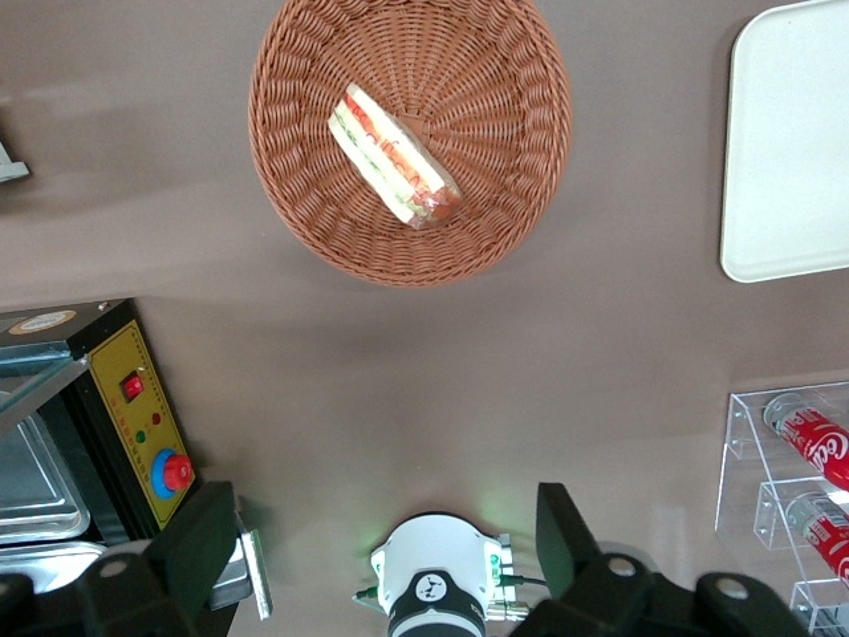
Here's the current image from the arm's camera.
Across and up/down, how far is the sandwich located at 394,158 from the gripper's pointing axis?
Left 1.4 centimetres, up 14.6 centimetres.
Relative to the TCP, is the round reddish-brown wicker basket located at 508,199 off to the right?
Yep.
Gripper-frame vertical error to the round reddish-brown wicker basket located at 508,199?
Up 11.8 centimetres.
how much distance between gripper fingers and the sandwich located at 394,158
Around 33.2 centimetres.
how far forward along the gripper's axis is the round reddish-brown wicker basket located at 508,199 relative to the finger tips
Around 37.7 centimetres.
